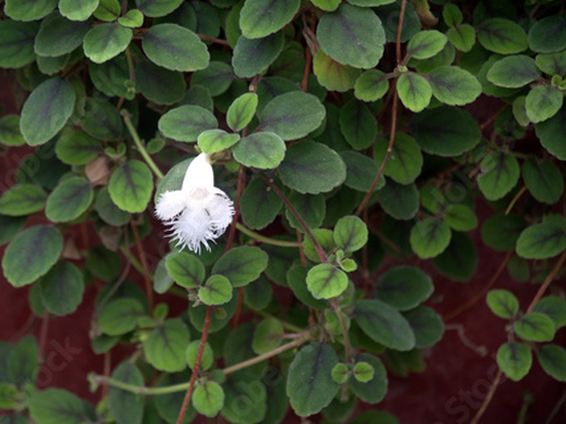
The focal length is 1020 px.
The green leaf seen at x=312, y=379 measures 0.02 m across.
The overall length of the green leaf seen at x=312, y=379 works out to 0.03 m.
